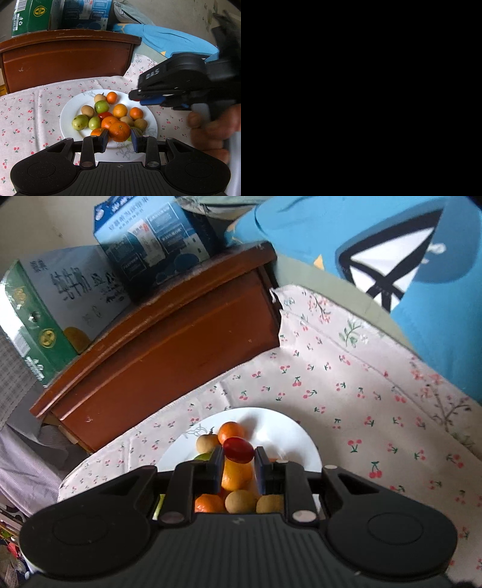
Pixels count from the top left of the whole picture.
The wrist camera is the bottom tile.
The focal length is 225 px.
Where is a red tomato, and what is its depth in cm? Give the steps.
Position in the image: (238, 449)
Endpoints: (232, 461), (243, 439)
Size in pixels = √((243 − 232)² + (461 − 439)²) = 25 px
Real size ≈ 1.6 cm
Distance = focal length × real size ÷ size in pixels = 225 × 1.6 ÷ 25 = 14.4 cm
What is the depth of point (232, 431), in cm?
23.9
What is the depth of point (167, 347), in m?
0.31
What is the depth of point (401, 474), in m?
0.15
